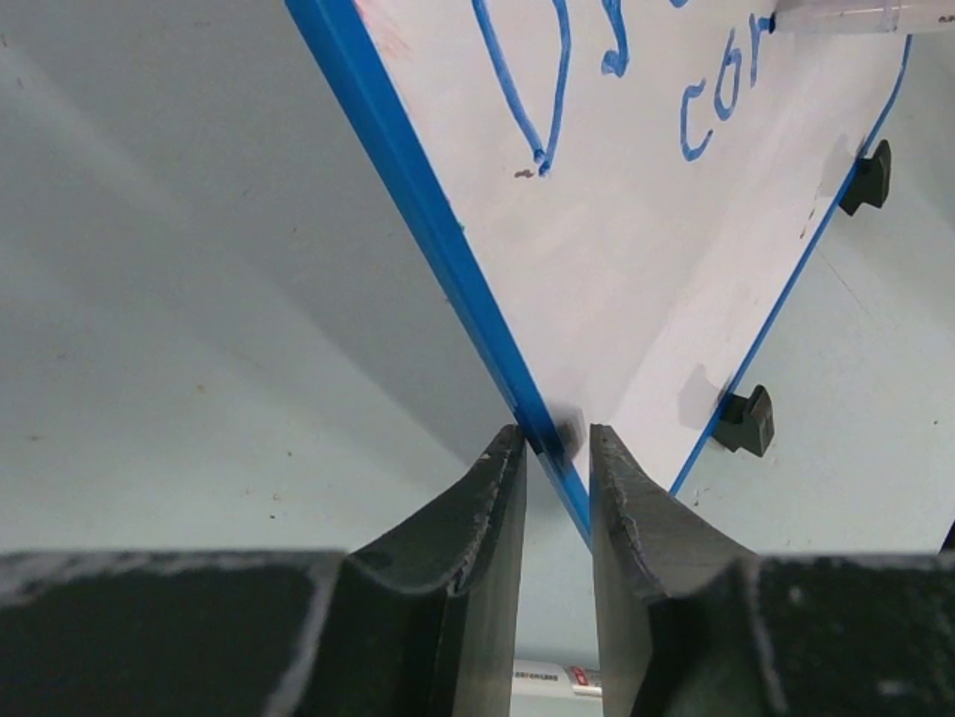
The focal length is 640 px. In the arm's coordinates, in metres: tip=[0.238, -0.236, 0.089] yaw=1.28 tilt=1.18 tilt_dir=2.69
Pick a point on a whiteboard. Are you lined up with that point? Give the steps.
Whiteboard: at (611, 148)
Going straight down, the gripper lands at: (558, 441)
Error right in the image ≈ -0.005 m (measured parallel to the ground, though from here the point appears right of the landing spot)
Error up in the image ≈ 0.051 m
Image right, in the arm's axes = (cos(yaw), sin(yaw)) = (cos(1.28), sin(1.28)) = (0.287, 0.958)
Image up, in the arm's axes = (-sin(yaw), cos(yaw)) = (-0.958, 0.287)
Move = error right * image right + error up * image up = -0.005 * (0.287, 0.958) + 0.051 * (-0.958, 0.287) = (-0.050, 0.010) m
Goal = tip + move = (0.238, -0.236) + (-0.050, 0.010) = (0.188, -0.226) m
Length of the move = sqrt((-0.050)^2 + 0.010^2) = 0.051 m
Lined up (within 0.02 m)? 0.051 >= 0.02, so no
